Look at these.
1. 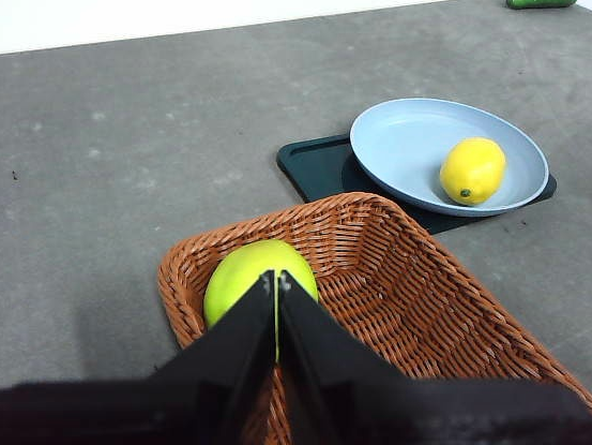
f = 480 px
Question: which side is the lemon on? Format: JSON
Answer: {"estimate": "right"}

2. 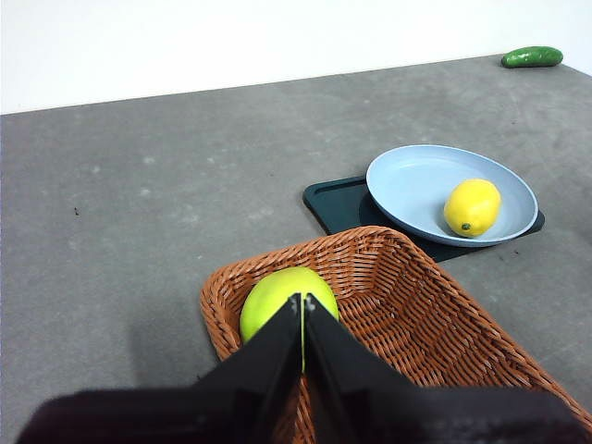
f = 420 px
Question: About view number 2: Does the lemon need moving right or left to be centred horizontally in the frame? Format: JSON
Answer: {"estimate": "left"}

